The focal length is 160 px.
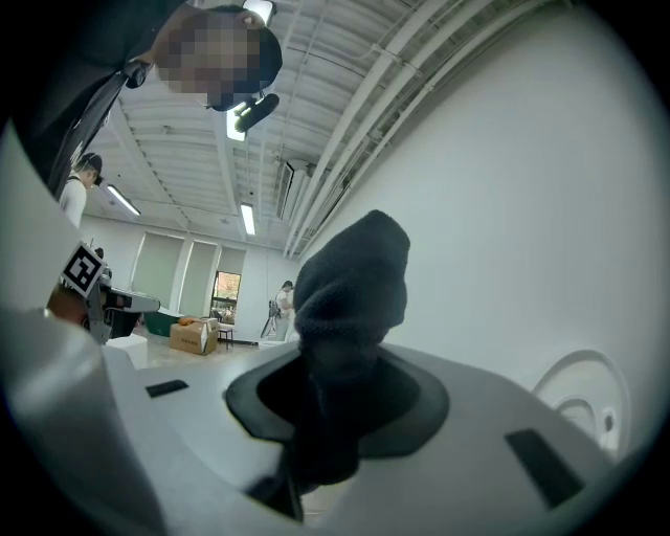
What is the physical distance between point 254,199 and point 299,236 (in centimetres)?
104.0

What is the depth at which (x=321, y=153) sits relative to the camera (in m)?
1.601

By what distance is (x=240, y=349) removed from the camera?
9.580 feet

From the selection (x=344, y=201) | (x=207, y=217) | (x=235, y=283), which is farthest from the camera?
(x=235, y=283)

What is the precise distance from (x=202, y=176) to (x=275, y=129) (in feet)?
5.029

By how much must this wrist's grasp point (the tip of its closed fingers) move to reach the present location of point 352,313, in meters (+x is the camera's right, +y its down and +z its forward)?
(0.013, -0.031, -0.035)

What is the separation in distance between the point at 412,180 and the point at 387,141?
0.583m

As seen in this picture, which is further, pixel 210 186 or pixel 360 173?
pixel 210 186

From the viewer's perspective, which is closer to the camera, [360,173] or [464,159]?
[464,159]

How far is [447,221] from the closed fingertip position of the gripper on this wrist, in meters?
0.826

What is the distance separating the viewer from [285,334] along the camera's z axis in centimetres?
288.2

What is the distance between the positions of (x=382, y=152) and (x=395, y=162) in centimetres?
31.1

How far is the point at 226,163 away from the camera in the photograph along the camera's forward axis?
57.51 inches

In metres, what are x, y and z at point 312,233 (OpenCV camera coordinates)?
(-0.532, -0.613, 2.983)

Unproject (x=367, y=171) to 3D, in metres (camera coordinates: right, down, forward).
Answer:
(0.291, -0.995, 1.509)

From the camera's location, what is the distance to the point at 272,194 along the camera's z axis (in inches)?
90.67

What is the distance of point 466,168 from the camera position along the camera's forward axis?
57.8 cm

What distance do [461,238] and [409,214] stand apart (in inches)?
15.28

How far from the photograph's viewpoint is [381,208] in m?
1.207

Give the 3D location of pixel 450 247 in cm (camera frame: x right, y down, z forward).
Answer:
(51.4, -8.5, 65.0)

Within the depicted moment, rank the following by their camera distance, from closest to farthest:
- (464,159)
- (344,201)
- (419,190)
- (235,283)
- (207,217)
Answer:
(464,159)
(419,190)
(344,201)
(207,217)
(235,283)

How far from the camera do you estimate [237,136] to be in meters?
1.024

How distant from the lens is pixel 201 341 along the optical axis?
6.899 feet

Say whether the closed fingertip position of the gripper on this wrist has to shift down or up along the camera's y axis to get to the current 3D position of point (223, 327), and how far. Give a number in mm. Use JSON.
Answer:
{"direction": "down", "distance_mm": 1355}

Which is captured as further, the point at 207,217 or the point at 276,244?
the point at 276,244

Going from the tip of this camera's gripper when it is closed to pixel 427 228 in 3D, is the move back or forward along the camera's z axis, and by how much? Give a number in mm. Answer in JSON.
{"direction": "forward", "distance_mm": 680}

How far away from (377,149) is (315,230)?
190.0cm
